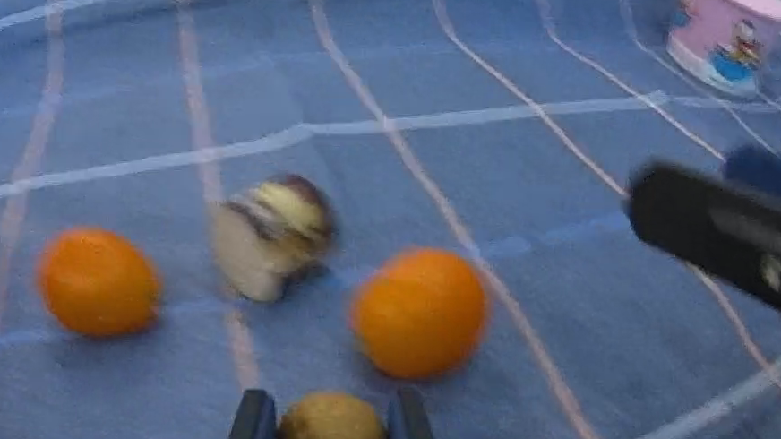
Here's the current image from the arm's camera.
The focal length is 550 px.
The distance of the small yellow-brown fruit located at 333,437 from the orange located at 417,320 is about 4.4 centimetres.
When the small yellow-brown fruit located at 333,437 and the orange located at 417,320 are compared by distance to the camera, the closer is the small yellow-brown fruit.
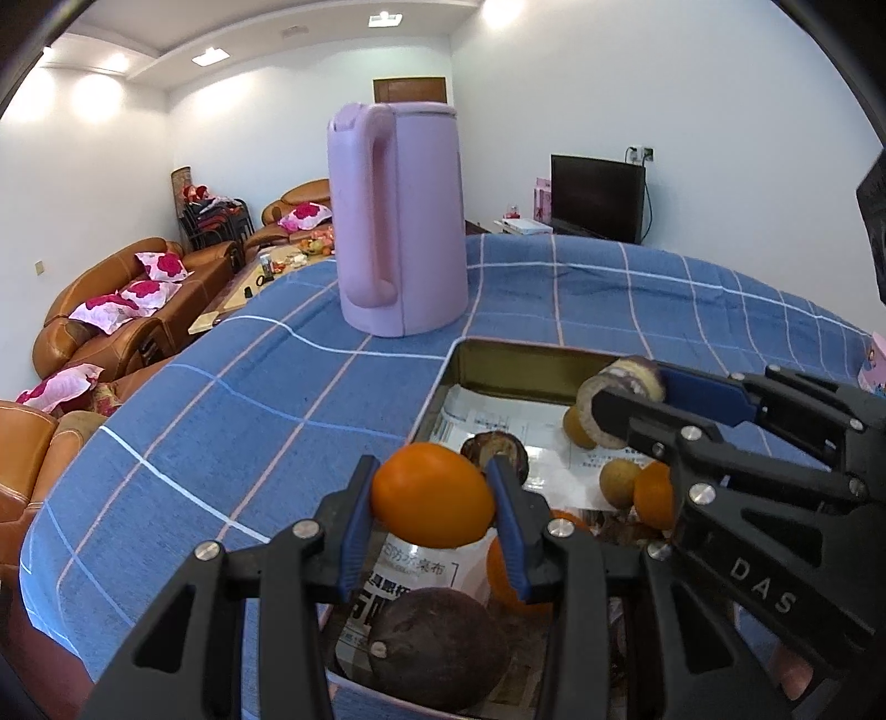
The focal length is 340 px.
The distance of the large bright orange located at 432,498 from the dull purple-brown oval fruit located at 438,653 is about 5.0 centimetres.
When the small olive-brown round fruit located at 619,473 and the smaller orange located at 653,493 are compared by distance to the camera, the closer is the smaller orange.
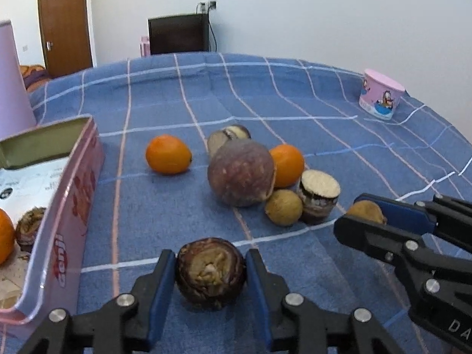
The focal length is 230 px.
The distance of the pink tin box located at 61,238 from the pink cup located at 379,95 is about 54.3 centimetres.
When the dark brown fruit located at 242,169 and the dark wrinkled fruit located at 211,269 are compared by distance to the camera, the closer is the dark wrinkled fruit.
